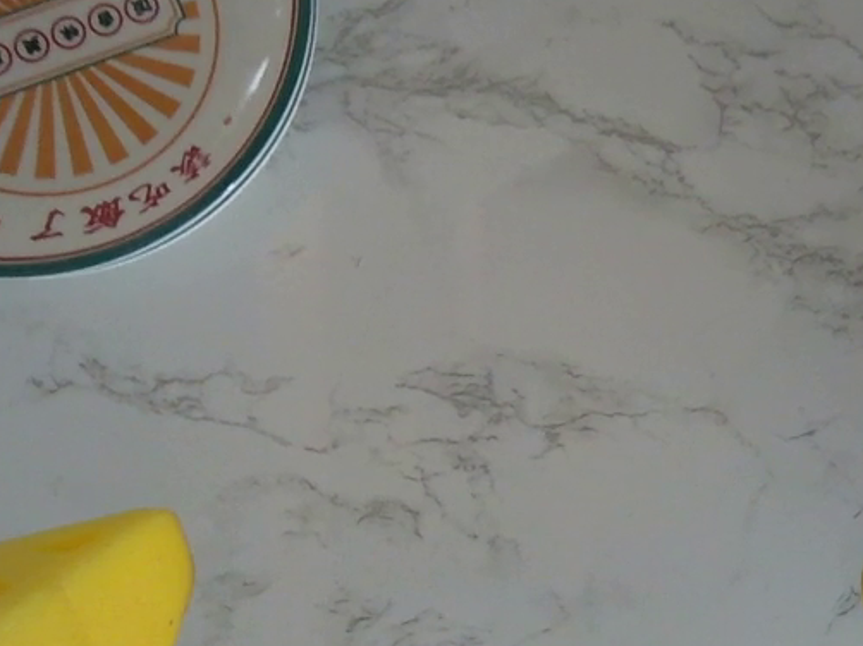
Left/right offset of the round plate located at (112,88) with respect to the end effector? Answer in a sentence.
Lining my fingers up with the round plate located at (112,88) takes a sideways move of 15.6 centimetres left.
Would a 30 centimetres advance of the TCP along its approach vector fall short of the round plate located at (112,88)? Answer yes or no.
No.
